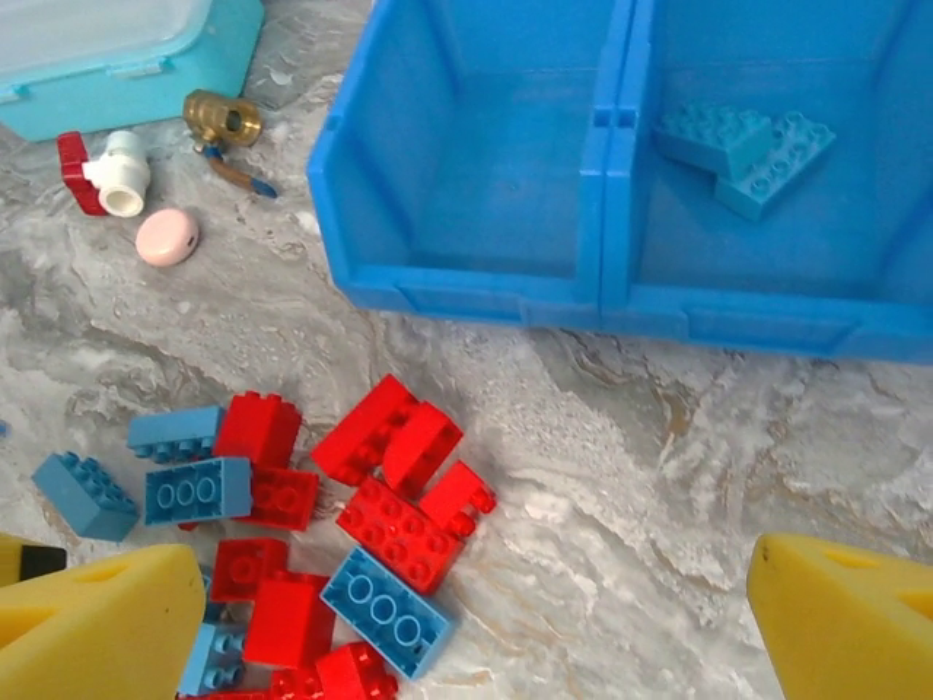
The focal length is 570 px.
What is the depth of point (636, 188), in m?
0.270
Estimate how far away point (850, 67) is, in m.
0.363
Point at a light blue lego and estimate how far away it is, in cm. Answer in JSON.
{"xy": [406, 627], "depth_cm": 27.9}
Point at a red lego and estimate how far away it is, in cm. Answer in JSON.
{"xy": [352, 451], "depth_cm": 31.0}
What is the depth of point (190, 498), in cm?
31.9
